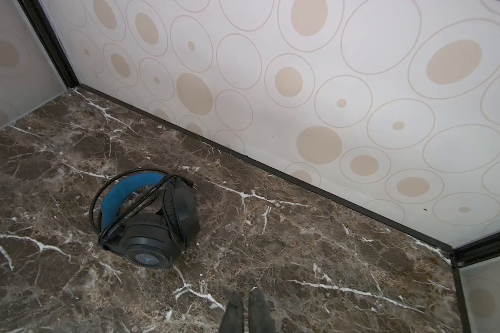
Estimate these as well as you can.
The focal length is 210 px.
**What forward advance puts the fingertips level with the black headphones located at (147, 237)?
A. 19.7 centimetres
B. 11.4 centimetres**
A

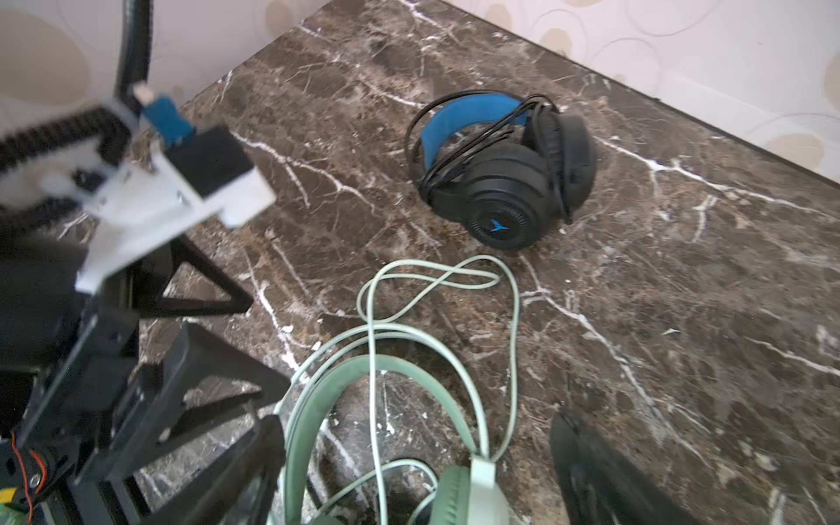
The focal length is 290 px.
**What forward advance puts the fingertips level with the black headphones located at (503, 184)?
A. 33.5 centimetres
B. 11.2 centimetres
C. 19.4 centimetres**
C

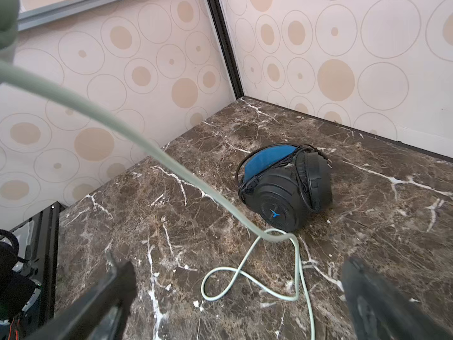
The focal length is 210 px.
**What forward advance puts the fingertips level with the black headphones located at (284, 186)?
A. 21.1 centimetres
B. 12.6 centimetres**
A

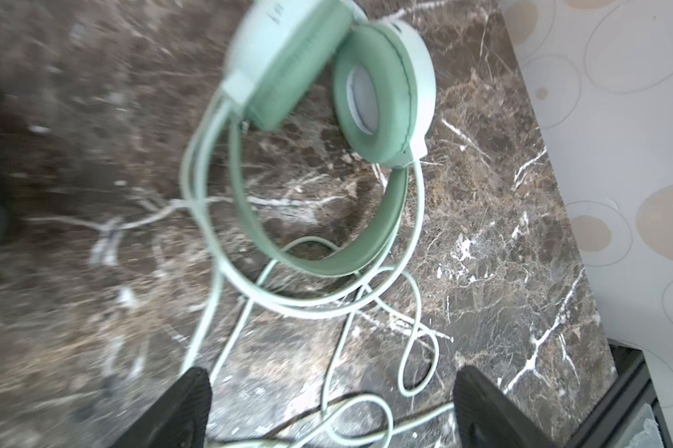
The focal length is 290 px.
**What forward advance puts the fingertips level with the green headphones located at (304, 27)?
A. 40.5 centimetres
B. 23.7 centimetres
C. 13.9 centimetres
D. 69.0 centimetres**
C

